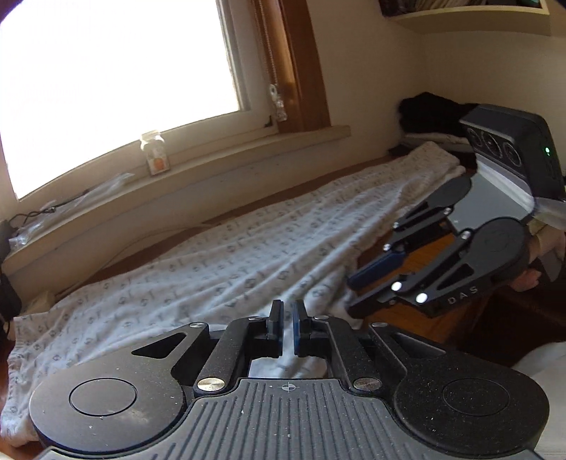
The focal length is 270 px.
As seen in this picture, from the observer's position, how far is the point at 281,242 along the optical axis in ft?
1.128

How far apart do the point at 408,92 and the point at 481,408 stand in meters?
0.943

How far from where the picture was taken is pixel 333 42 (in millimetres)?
536

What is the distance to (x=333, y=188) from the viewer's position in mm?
479

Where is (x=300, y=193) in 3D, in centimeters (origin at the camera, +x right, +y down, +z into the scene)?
(3.5, -7.3, 53.2)

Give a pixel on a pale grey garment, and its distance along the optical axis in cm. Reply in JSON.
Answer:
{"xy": [212, 255], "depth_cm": 34.0}

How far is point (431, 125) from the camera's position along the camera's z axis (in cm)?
65.5

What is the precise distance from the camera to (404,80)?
712mm

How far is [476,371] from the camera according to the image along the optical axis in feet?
0.169

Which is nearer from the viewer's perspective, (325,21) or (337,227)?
(337,227)

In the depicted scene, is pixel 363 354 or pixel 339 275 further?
pixel 339 275

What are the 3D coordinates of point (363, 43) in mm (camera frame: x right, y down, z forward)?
(216, -522, 583)

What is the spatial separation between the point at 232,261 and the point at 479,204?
268mm

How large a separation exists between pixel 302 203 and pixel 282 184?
0.439 feet

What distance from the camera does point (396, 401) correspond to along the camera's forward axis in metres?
0.048

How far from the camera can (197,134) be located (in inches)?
20.87

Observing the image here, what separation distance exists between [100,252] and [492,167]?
0.534m

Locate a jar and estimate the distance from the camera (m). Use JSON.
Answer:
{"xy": [155, 152], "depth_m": 0.426}

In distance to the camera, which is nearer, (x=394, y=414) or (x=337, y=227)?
(x=394, y=414)
